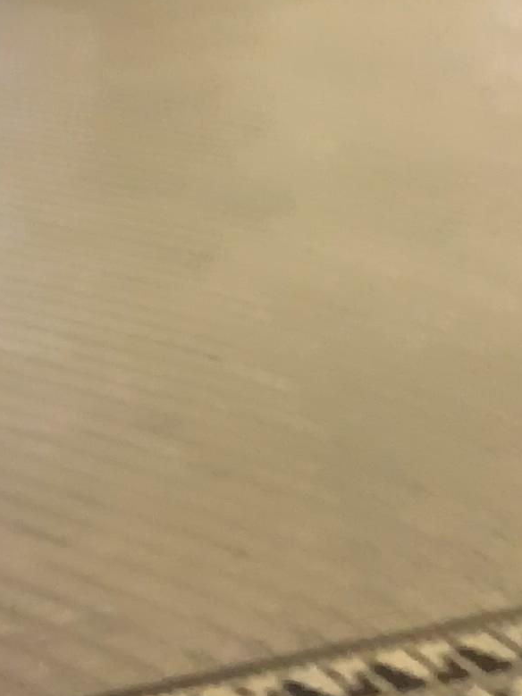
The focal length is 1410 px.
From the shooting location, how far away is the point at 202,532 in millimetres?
2329

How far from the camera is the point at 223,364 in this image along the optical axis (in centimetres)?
282

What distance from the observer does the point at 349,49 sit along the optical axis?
15.3 ft

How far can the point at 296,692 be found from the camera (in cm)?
195

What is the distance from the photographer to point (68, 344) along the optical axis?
297cm

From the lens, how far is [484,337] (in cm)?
279

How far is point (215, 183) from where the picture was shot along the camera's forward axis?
3.70 meters

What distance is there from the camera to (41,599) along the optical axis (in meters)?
2.22

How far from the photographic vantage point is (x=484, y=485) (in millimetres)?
2352
